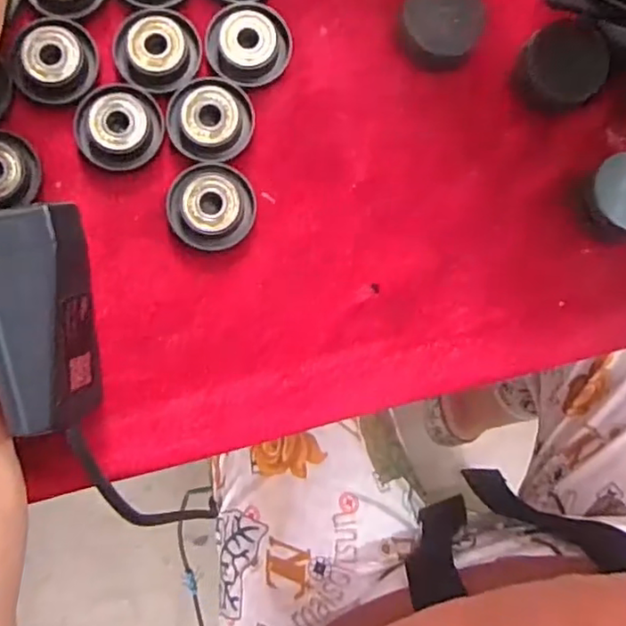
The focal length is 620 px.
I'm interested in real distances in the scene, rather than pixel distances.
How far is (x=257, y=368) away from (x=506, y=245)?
111 mm

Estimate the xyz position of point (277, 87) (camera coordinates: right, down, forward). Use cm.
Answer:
(-1.4, -9.0, 24.8)

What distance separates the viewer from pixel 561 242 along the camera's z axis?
0.255 metres

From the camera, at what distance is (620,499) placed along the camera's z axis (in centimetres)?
41.5

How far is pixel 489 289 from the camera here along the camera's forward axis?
25.0 centimetres

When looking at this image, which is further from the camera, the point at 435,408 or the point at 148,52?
the point at 435,408

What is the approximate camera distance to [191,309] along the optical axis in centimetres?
23.6

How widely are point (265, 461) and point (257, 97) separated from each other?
0.215 m

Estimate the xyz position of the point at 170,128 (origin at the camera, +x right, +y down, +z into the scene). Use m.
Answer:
(-0.055, -0.071, 0.238)

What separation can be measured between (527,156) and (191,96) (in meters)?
0.137

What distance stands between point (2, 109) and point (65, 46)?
0.034m

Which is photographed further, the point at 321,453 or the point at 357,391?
the point at 321,453

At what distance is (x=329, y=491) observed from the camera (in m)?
0.370

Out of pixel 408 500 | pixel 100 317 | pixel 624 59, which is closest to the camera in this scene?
pixel 100 317

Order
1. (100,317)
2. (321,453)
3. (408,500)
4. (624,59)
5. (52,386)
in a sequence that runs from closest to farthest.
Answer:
(52,386) < (100,317) < (624,59) < (321,453) < (408,500)

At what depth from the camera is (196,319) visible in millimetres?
236

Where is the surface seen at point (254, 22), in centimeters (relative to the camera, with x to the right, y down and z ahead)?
(-2.3, -11.2, 24.1)

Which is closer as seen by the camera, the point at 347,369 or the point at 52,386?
the point at 52,386

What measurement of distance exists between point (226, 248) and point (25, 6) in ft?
0.402

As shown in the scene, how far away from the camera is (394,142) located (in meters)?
0.255

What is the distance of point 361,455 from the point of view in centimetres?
38.8

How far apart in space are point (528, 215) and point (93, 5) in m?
0.191

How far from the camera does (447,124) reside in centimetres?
25.8
